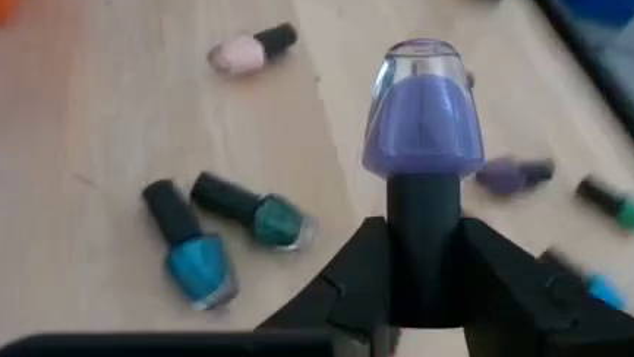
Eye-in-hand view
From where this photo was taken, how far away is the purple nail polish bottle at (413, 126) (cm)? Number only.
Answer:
9.7
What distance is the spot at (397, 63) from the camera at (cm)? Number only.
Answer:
10.4
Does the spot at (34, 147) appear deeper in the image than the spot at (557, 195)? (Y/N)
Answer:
N
